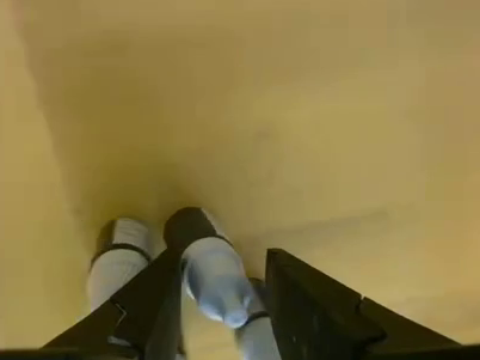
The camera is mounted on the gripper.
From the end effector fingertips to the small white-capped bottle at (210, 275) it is 0.8 cm.
